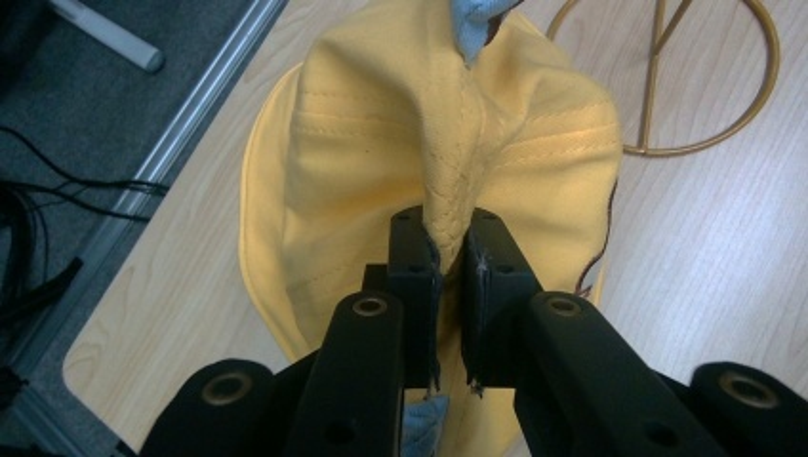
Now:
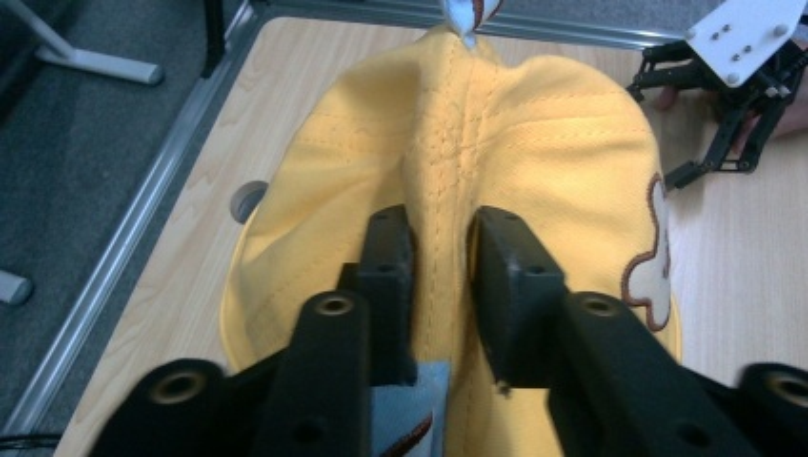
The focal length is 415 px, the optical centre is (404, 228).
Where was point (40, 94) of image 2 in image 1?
out of view
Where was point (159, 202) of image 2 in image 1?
[282, 0]
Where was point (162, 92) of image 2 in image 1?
out of view
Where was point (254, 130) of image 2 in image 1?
out of view
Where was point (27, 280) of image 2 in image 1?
[159, 52]
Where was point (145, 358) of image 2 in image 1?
[310, 39]
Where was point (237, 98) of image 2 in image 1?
out of view
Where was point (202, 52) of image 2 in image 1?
out of view
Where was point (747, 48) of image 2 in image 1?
out of view
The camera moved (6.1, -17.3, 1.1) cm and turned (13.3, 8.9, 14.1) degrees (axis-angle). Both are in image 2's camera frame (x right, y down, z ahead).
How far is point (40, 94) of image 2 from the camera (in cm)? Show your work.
Same point in image 1: out of view, so can't triangulate
Depth ≈ 138.8 cm
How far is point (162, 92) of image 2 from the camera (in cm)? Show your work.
Same point in image 1: out of view, so can't triangulate
Depth ≈ 131.9 cm
